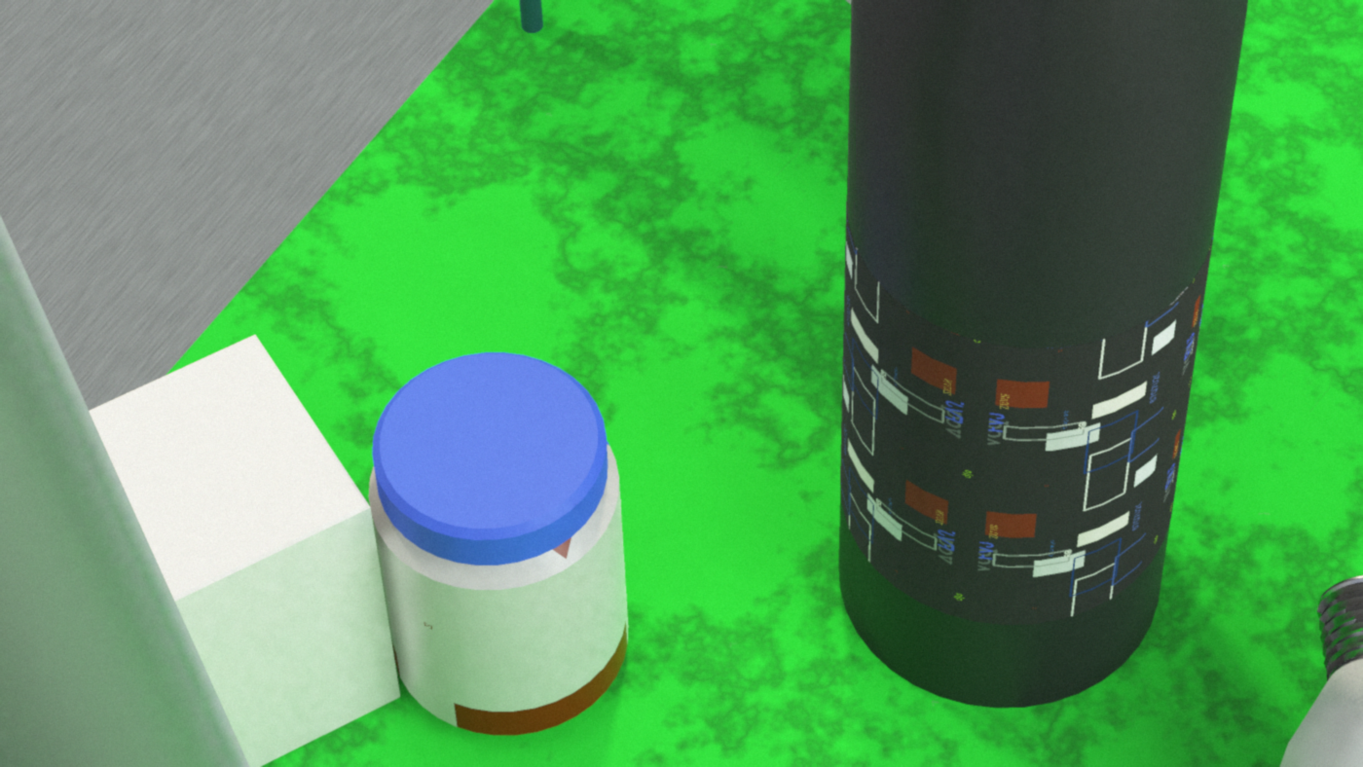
Prompt: farther from camera: the jar at (499, 543) than pixel (342, 292)?
A. No
B. Yes
Response: A. No

Prompt: farther from camera: pixel (493, 457) than pixel (1155, 100)?
A. No
B. Yes
Response: B. Yes

Prompt: farther from camera: pixel (267, 410) than pixel (668, 18)?
A. No
B. Yes
Response: A. No

Prompt: farther from camera: pixel (155, 116) than pixel (1240, 131)?
A. Yes
B. No
Response: A. Yes

